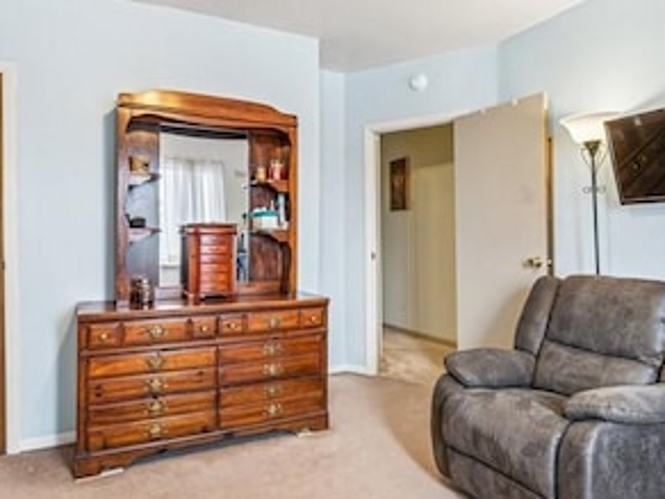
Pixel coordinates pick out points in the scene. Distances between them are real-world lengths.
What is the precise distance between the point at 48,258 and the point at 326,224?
2.10 m

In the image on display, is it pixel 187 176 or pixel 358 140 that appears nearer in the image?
pixel 187 176

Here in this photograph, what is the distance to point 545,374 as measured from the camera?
8.46ft

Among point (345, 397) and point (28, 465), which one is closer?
point (28, 465)

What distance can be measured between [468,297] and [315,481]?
179cm

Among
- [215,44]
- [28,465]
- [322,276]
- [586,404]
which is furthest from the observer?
[322,276]

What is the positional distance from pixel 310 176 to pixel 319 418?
5.40 feet

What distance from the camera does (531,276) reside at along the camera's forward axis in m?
3.46

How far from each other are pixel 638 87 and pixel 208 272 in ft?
8.53

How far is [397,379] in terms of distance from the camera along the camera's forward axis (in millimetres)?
4475

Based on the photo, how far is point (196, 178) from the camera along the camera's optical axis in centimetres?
345

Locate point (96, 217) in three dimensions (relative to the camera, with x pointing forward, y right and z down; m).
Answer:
(3.27, -1.36, -0.19)

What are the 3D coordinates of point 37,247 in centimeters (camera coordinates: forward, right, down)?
(312, -162, -2)

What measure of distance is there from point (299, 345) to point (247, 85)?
1.77 metres

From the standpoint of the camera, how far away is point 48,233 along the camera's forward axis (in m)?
3.15

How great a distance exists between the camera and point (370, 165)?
452cm

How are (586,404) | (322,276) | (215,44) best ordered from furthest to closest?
(322,276)
(215,44)
(586,404)

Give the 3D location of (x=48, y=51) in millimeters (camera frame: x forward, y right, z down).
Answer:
(3118, -1578, -1115)

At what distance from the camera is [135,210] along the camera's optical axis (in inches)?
130

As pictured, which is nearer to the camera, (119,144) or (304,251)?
(119,144)

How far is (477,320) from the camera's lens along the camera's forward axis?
385cm

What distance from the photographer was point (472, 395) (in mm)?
2437

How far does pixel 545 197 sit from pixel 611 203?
38cm
